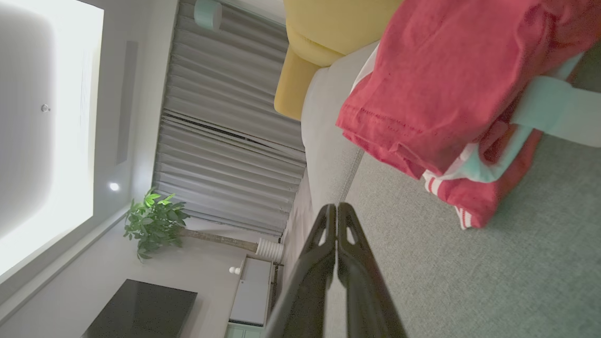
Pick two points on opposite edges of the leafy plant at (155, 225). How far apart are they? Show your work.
Actual size ≈ 66.0 cm
Endpoints: (145, 195), (163, 245)
Size in the image = √((163 - 145)² + (245 - 195)²) = 53 px
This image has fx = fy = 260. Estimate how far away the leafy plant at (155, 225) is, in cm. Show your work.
Depth = focal length · actual size / size in the image = 260 · 66.0 / 53 = 323.8 cm
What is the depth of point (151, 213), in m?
3.028
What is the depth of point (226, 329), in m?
2.213
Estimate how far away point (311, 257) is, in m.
0.078
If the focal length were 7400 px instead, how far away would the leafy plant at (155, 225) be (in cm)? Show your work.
Depth = focal length · actual size / size in the image = 7400 · 66.0 / 53 = 9215.1 cm
